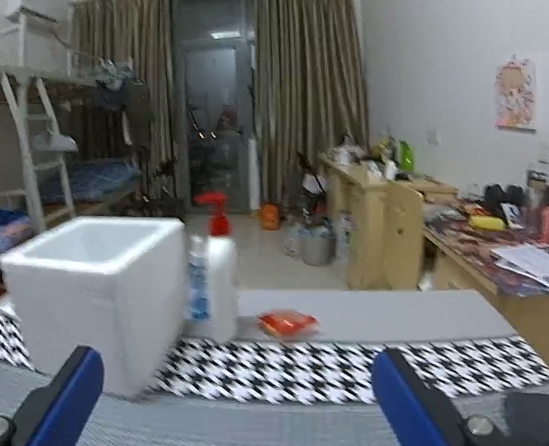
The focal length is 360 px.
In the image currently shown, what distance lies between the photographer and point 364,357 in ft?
1.434

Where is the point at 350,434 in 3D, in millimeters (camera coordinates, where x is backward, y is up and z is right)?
(-309, -206, 80)

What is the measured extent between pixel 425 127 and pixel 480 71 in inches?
30.64

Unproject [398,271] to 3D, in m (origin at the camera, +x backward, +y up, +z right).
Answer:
(-1.274, -0.171, 0.460)

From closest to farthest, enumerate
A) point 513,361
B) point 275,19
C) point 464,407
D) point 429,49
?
point 464,407 → point 513,361 → point 429,49 → point 275,19

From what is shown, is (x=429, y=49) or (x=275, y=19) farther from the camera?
(x=275, y=19)

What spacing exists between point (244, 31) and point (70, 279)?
4022 mm

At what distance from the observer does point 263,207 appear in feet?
11.755

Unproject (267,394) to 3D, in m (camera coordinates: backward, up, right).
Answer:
(-0.370, -0.189, -0.004)

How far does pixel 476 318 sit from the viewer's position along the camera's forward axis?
1.713 feet

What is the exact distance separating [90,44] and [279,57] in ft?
7.149

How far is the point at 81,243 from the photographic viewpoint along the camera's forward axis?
462mm

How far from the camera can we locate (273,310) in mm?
517

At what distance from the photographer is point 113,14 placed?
3.373 m

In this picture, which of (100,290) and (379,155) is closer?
(100,290)

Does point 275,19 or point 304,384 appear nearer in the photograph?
point 304,384

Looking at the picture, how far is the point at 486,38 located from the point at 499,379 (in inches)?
65.34

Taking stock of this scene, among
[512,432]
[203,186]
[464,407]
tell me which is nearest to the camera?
[512,432]

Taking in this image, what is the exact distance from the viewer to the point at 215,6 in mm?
3577

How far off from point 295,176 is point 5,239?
262.2 centimetres

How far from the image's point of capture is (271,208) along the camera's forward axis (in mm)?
3551

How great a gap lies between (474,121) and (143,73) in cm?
330.6

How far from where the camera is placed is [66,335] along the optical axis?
32.8 cm
